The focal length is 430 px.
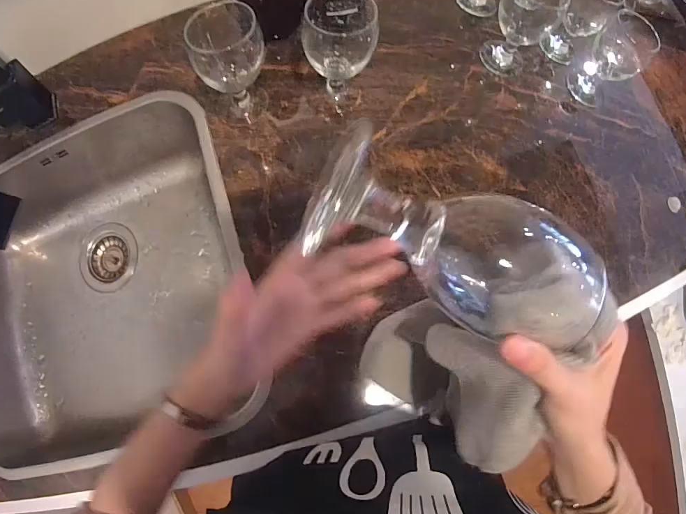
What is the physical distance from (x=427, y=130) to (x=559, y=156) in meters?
0.18

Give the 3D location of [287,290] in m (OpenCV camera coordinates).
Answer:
(-0.036, 0.022, 0.277)

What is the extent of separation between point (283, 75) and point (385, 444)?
441 mm

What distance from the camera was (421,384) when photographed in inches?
16.98

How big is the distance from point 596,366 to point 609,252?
0.35 m

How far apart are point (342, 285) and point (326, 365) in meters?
0.17

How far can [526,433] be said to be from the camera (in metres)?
0.23

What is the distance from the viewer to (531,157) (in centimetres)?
50.4

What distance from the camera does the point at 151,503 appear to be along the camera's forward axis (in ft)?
0.92

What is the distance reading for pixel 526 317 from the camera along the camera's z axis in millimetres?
190

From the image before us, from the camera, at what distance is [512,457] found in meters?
0.24

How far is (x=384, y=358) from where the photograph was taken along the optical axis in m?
0.42

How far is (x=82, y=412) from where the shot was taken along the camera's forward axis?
0.55 meters

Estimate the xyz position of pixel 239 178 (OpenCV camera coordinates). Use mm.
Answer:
(-119, -90, 481)

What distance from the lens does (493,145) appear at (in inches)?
19.81

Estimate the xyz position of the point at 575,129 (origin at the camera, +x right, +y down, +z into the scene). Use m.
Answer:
(0.320, -0.179, 0.516)
